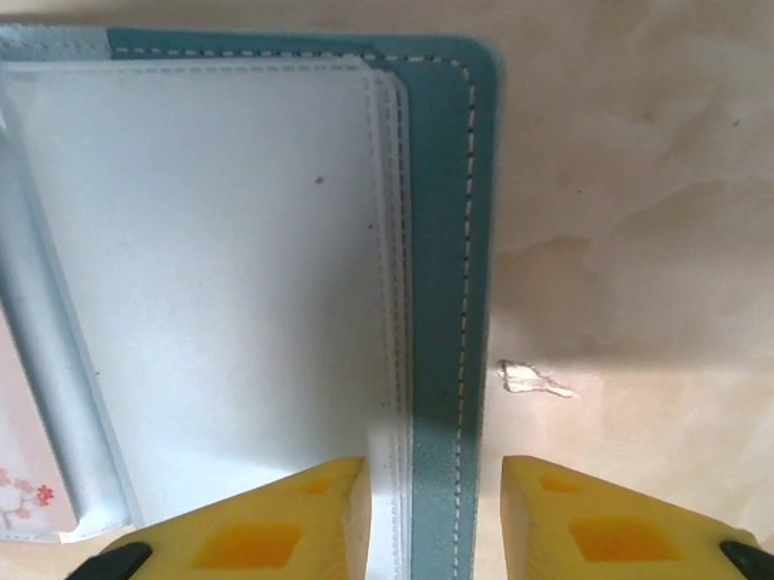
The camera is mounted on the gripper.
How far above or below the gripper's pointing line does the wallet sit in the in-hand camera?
1.7 inches up in the tool frame.
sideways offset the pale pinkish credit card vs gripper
Maybe 3.3 inches left.
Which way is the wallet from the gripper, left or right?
The answer is left.
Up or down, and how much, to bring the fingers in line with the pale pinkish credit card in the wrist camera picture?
A correction of 0.7 inches down.
